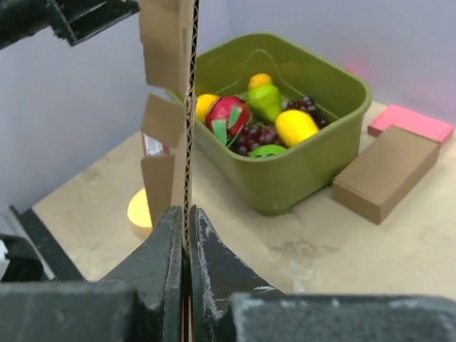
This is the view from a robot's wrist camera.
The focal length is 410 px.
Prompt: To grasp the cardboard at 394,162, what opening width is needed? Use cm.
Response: 9.9 cm

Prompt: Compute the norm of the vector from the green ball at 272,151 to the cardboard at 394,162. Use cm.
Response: 21.7 cm

